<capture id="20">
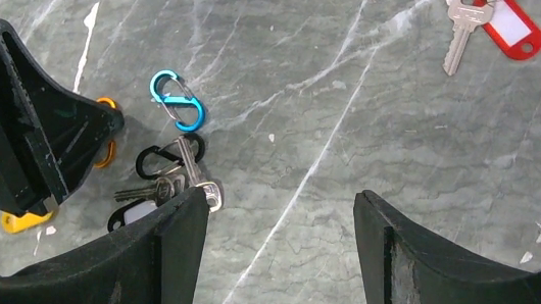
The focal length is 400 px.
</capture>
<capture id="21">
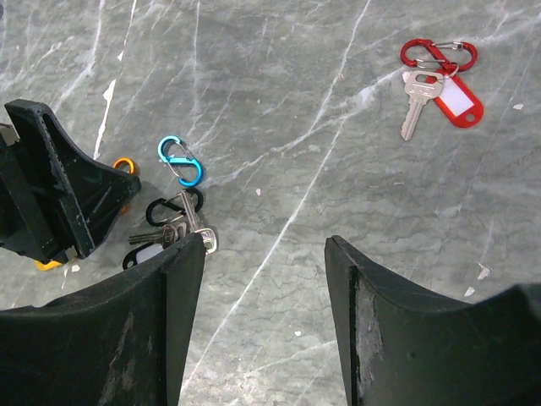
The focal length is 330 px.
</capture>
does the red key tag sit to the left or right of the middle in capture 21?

Right

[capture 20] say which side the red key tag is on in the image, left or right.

Right

